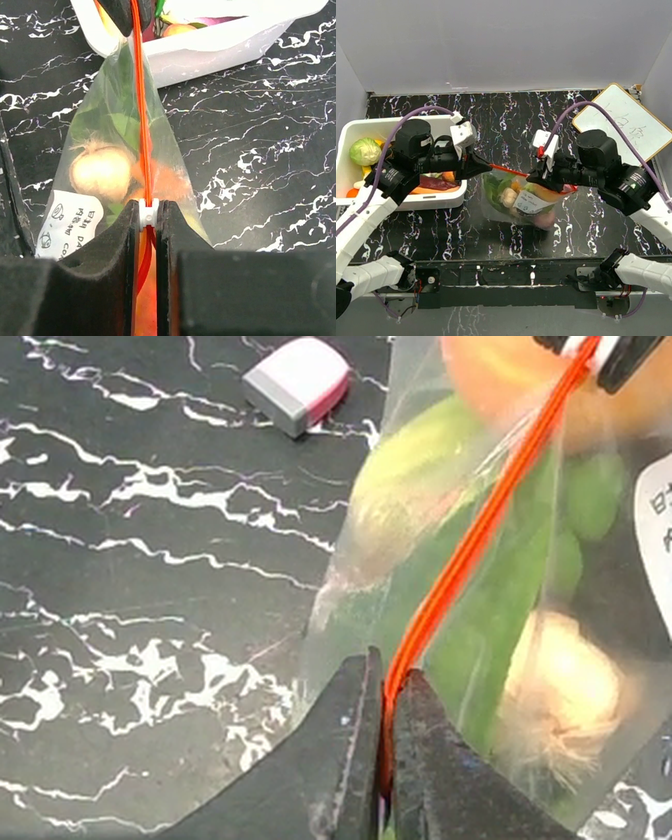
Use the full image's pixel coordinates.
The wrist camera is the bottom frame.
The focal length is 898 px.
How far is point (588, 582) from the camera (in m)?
0.210
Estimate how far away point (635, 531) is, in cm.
21.4
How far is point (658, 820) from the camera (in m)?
0.434
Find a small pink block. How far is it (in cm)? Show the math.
Position in the image: (296, 382)
Edge pixels: (274, 352), (330, 413)
Size in pixels = sqrt((330 - 274)^2 + (413 - 352)^2) = 83 px
Physical size: about 4.8 cm
Depth = focal length * physical size / size in pixels = 898 * 4.8 / 83 = 51.9 cm
